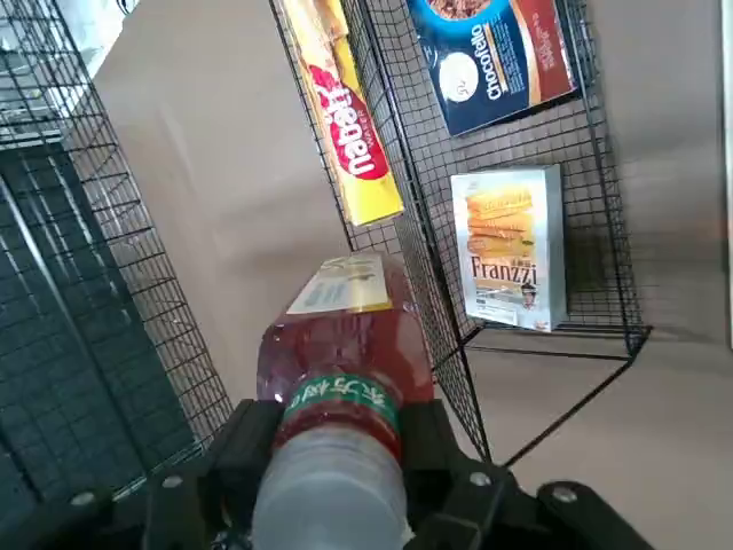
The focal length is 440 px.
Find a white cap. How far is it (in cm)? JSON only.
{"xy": [326, 499], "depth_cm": 9.7}
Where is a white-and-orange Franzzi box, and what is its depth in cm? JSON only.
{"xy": [510, 245], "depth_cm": 42.6}
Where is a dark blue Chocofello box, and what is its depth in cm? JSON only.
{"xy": [493, 52], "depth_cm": 35.9}
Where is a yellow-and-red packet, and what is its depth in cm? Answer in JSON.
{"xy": [341, 120], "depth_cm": 28.4}
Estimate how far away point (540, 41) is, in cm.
33.3
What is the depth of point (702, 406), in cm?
40.9
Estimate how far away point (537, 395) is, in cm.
53.0
